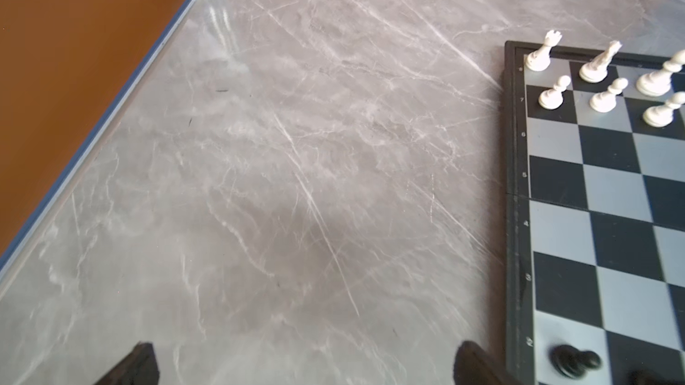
> Compute the lateral displacement of the board seen at (634, 200) from the center of the fingertips. In mm, please. Roughly is fine.
224 right
